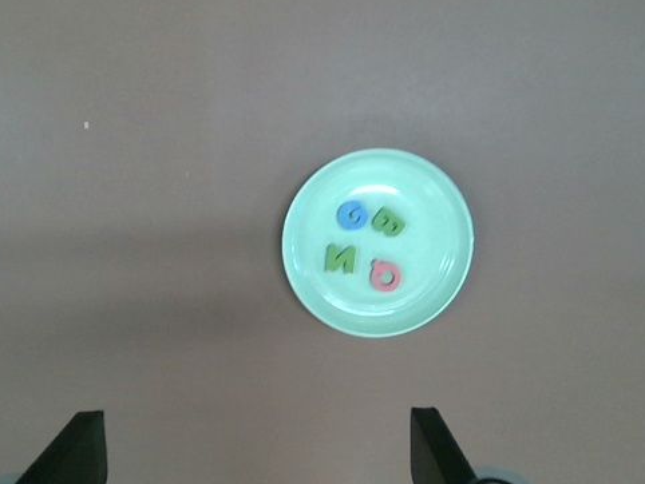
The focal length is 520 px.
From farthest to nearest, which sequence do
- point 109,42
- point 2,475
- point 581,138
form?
point 2,475 → point 581,138 → point 109,42

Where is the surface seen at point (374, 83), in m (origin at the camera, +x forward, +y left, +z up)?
(0.541, -0.053, 0.166)

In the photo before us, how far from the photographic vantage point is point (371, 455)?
60.7cm

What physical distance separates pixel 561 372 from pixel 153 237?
1.576 feet

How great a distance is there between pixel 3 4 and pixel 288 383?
0.509 m

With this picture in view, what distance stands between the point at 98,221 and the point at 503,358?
1.559 ft

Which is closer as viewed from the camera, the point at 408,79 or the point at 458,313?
the point at 408,79

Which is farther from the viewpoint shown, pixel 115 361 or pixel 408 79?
pixel 115 361

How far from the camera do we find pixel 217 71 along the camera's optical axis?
532 mm

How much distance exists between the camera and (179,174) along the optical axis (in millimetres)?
548

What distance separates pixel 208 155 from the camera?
54.6 cm

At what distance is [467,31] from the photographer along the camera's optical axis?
1.759ft

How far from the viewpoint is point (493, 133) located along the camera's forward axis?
55.4cm

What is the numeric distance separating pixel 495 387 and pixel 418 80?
351 mm

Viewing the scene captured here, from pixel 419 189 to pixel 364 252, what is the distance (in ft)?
0.292

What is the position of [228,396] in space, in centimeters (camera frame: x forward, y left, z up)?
(59.0, 10.8, -17.6)

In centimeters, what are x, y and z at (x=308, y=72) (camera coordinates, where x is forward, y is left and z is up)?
(53.7, 1.5, 17.7)

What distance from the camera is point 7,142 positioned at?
1.753 feet

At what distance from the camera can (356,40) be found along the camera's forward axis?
0.533m

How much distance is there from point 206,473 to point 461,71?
53.4 cm

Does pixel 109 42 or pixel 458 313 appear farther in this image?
pixel 458 313

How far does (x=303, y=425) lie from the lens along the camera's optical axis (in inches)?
23.57

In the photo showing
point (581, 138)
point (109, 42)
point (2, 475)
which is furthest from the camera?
point (2, 475)
